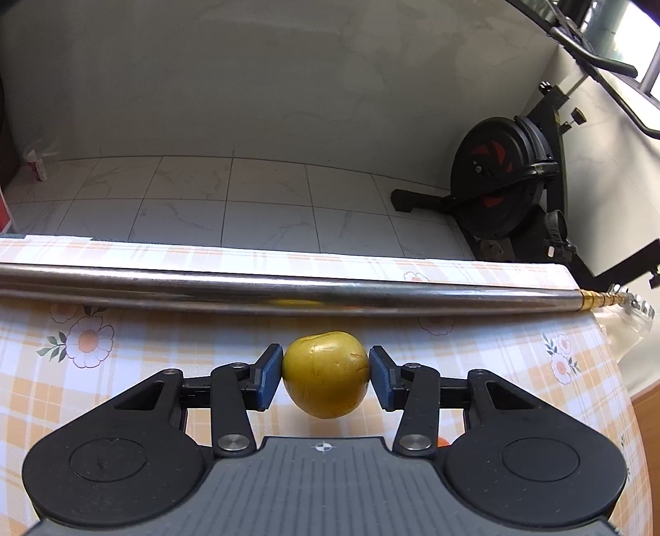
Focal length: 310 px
Prompt: What distance separates the point at (285, 434) from the camera in cm? Leave out the unit.
Response: 16.6

Prompt: How far off is the point at (526, 199) from whoever took this picture in cm? Leave out the unit.
Response: 80.4

Prompt: Depth of the point at (115, 102) from the viewer in cm? Leave out the unit.
Response: 81.4

Prompt: Order the point at (278, 334) and the point at (293, 92) by distance to the camera: which is closest?
Response: point at (278, 334)

Prompt: how far the point at (115, 102) from the point at (77, 197)
In cm, please. Leave out the unit.
Response: 38.2

Prompt: Tell me the distance from the viewpoint to the point at (77, 197). In cm, please. Leave out the unit.
Response: 82.4

Prompt: the depth at the point at (158, 397) in cm? Leave out the unit.
Response: 8.1

